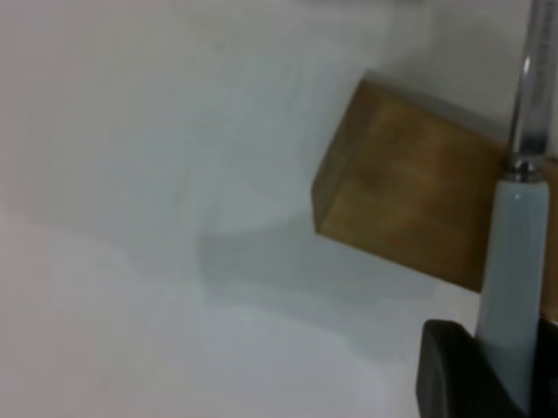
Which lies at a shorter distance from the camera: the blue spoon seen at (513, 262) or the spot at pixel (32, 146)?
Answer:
blue spoon seen at (513, 262)
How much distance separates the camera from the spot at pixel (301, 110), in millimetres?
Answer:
136
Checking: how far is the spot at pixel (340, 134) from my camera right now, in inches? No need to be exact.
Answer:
5
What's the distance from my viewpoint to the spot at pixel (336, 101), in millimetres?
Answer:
135
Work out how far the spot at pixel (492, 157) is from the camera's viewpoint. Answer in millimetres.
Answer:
121
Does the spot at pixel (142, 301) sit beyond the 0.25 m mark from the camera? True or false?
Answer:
false
